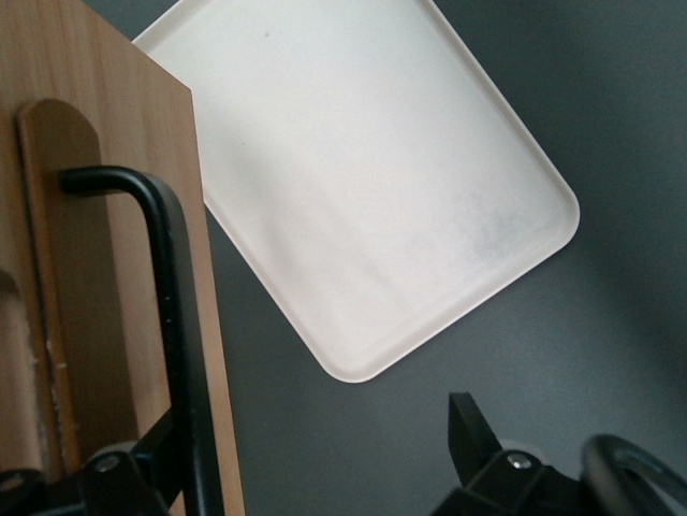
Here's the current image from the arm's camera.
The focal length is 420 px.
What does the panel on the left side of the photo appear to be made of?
Wood or wood-effect board
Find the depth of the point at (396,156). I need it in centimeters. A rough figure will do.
37 cm
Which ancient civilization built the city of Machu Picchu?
Machu Picchu was built by the Inca civilization.
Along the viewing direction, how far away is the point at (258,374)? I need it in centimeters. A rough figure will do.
40 cm
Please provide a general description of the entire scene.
A pale, shallow tray with rounded corners lies on a plain dark grey surface. On the left is a light brown, wood-grained panel fitted with a black bar handle. Black gripper parts are visible along the bottom edge of the view.
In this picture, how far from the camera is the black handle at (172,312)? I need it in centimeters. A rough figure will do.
12 cm
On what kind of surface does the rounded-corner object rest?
It rests on a plain, dark grey surface.
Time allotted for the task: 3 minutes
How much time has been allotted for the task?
3 minutes
